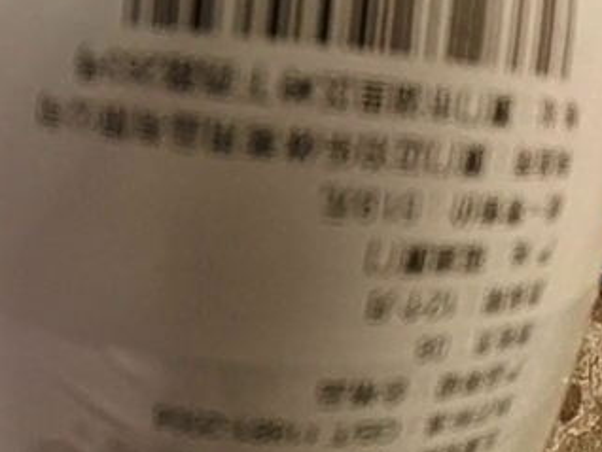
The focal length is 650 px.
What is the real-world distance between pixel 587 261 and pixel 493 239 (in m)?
0.014

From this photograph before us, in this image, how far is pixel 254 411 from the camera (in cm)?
4.9

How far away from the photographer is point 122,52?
0.043 meters

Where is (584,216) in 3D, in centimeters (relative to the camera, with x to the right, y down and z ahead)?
(2.5, 0.0, 5.4)

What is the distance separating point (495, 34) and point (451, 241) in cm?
1.6

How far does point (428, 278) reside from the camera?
4.9cm

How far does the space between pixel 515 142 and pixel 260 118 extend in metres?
0.020

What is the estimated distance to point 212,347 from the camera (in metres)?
0.047

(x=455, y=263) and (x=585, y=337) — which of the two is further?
(x=585, y=337)

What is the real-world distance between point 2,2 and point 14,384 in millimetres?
32

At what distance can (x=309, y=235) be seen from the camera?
0.151ft

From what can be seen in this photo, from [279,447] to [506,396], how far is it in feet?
0.070

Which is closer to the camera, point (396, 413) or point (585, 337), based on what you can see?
point (396, 413)

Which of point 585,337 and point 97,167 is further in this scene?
point 585,337

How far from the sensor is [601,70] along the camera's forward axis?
51 millimetres

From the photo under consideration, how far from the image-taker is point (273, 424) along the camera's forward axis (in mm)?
49

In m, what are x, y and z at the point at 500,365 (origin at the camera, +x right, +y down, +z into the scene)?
(0.018, 0.012, 0.054)

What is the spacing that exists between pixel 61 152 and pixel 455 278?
0.102ft

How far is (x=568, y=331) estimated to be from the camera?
0.059m

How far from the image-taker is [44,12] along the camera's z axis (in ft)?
0.140

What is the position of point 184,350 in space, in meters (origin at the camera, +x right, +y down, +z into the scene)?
(-0.008, 0.009, 0.048)
